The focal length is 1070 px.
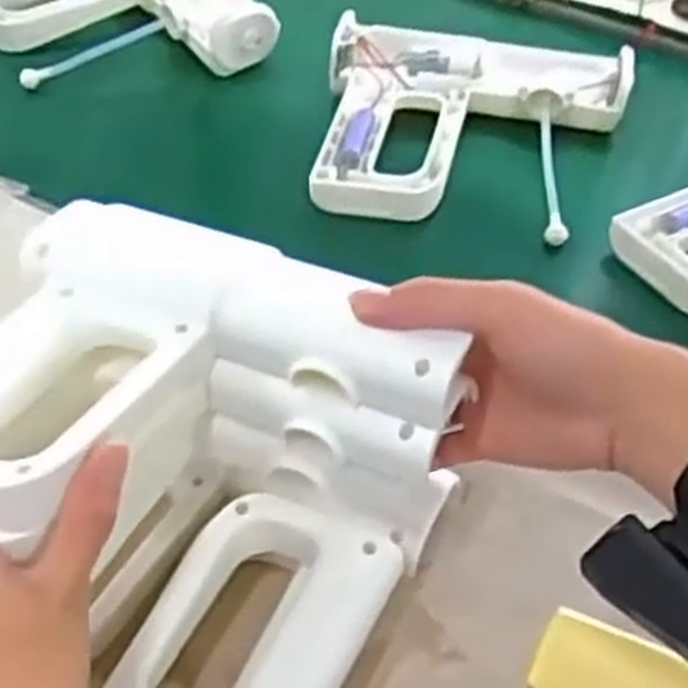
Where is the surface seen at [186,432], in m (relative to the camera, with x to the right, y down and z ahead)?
(-0.072, 0.041, 0.487)

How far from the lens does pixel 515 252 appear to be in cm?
70.7

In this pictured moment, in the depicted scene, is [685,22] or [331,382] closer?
[331,382]

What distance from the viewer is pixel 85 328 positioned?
46.1cm

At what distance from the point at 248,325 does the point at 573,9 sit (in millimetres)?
544

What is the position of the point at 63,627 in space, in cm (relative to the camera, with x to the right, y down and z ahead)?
(-10.4, 10.5, 39.0)

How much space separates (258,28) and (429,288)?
0.434 meters

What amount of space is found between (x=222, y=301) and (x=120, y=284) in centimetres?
5.0

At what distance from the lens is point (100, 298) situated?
1.546ft

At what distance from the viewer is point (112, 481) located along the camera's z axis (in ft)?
1.325

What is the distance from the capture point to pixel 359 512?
1.710ft

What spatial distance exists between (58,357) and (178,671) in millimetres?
157

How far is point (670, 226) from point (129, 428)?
413 mm

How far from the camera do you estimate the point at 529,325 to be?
43.5 cm

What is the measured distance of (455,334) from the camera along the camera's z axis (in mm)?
437

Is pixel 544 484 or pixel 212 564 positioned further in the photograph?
pixel 544 484

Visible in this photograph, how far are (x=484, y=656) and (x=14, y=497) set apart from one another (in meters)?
0.233

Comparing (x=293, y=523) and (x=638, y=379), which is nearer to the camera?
(x=638, y=379)

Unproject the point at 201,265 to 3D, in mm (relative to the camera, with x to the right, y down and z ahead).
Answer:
(-64, -35, 478)

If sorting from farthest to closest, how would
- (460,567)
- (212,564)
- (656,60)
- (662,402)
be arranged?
(656,60) > (460,567) > (212,564) > (662,402)

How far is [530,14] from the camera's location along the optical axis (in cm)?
89.3

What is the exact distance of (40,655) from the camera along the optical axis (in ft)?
1.255

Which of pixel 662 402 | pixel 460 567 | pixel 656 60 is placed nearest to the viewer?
pixel 662 402
